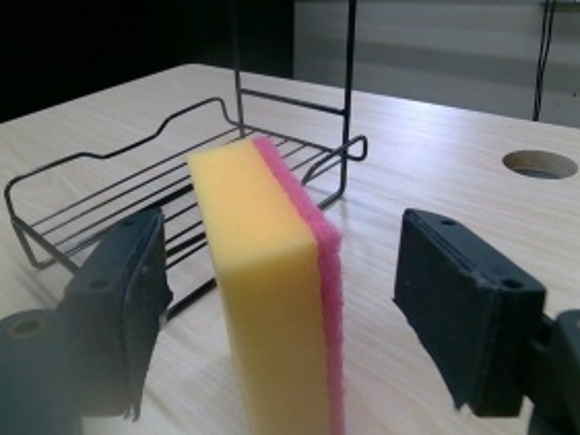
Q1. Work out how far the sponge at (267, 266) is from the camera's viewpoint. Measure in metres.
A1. 0.11m.

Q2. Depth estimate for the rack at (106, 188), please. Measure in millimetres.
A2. 369mm.

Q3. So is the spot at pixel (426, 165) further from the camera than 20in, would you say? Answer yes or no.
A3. No.

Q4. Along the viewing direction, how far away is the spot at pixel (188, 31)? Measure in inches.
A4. 42in.

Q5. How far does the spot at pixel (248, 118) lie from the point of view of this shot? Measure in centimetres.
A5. 49cm.

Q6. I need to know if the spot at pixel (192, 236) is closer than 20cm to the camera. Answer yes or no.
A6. No.

